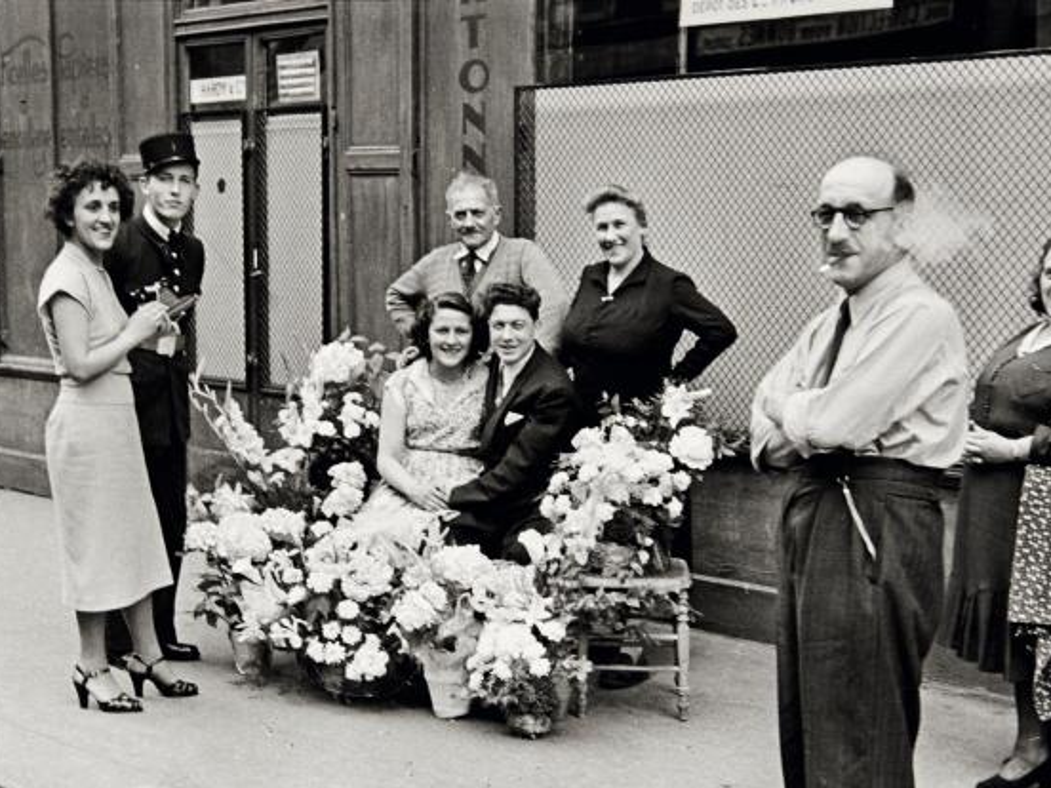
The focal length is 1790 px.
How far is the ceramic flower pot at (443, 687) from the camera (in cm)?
669.9
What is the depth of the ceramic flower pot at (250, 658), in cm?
725.8
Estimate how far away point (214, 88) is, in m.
11.023
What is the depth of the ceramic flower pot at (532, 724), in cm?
647.7
